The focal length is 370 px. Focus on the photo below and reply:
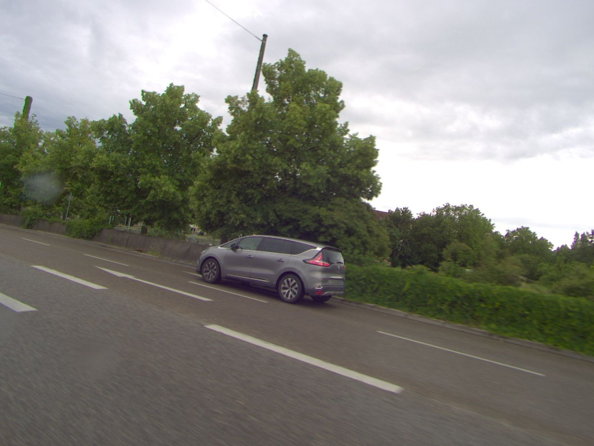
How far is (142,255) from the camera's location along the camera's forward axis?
17370 millimetres

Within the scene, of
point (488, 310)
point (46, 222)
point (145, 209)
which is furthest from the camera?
point (46, 222)

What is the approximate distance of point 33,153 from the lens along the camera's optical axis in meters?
31.9

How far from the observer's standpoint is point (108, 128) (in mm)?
21057

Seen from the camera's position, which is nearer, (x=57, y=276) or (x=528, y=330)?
(x=57, y=276)

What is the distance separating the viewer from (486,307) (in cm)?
966

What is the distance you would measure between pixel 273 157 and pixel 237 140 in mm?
2128

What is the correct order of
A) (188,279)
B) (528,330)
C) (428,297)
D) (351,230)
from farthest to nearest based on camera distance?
1. (351,230)
2. (188,279)
3. (428,297)
4. (528,330)

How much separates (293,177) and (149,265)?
7.05 meters

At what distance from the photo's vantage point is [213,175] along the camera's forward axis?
15.3 metres

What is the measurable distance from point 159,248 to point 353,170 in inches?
395

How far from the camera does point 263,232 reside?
15246 millimetres

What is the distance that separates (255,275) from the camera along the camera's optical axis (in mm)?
10089

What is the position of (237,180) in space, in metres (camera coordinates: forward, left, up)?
(14.84, 2.37, 1.65)

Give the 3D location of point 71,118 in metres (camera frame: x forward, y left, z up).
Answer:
(27.79, 16.55, 7.37)

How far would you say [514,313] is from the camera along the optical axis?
9.30 meters

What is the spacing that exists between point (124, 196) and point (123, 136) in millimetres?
3441

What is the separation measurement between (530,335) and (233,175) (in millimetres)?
11602

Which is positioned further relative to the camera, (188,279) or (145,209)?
(145,209)

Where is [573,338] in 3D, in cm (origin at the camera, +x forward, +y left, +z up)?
(848, -663, -265)

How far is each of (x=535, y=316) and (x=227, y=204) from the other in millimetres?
11108

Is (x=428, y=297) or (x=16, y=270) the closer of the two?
(x=16, y=270)

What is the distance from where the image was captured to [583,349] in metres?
8.19
